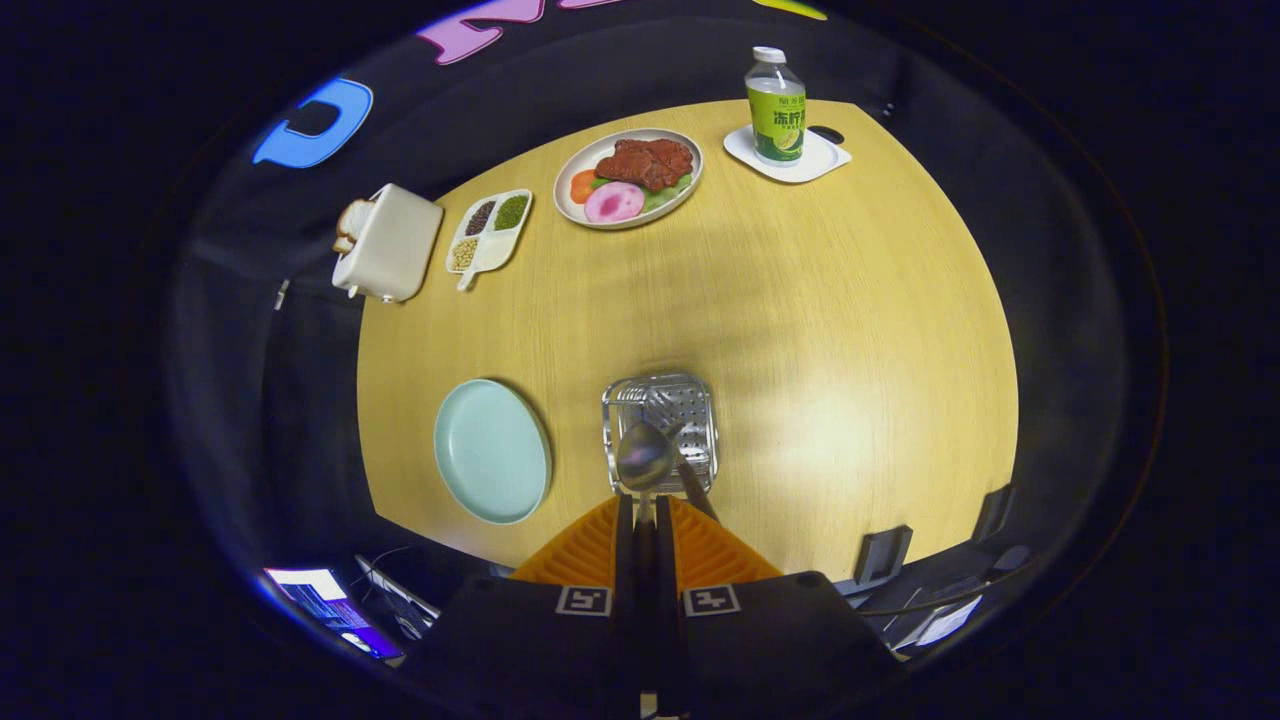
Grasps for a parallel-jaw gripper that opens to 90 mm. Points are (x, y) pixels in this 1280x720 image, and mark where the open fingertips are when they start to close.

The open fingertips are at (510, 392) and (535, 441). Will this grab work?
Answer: No

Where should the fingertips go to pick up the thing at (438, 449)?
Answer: [[499, 422], [547, 409]]

